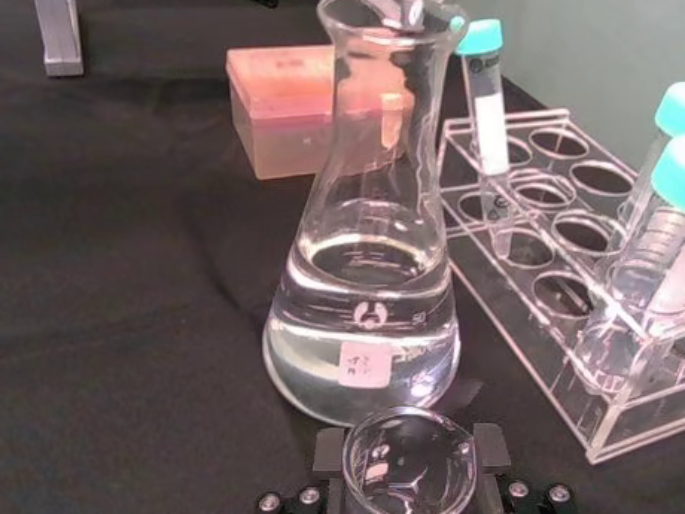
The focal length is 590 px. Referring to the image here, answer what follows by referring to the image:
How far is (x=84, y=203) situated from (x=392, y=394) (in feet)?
0.727

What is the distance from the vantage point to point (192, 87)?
1.542 feet

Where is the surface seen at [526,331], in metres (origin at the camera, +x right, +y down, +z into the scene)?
(0.089, 0.036, 0.277)

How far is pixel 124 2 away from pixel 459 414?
56.2 centimetres

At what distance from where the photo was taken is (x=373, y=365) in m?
0.214

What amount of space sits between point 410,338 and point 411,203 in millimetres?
50

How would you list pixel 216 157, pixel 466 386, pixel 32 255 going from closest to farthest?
1. pixel 466 386
2. pixel 32 255
3. pixel 216 157

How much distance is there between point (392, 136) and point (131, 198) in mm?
221

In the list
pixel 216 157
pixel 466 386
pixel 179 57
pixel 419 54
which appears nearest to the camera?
pixel 419 54

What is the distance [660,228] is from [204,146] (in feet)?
0.975

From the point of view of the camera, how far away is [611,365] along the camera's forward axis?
0.712 feet

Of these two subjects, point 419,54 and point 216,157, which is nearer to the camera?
point 419,54

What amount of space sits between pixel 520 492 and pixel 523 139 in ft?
0.671

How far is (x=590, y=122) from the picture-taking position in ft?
3.068

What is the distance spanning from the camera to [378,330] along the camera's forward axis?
208 millimetres

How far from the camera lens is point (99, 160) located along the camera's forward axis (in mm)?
381

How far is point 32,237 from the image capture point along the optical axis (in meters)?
0.319

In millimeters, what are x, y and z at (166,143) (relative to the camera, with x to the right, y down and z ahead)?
(-118, -76, 400)

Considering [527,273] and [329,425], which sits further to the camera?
[527,273]

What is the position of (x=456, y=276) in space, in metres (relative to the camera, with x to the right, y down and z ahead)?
(0.061, 0.010, 0.312)

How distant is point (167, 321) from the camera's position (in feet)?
0.906

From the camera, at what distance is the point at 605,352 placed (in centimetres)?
21.9

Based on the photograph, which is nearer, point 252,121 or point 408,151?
point 408,151
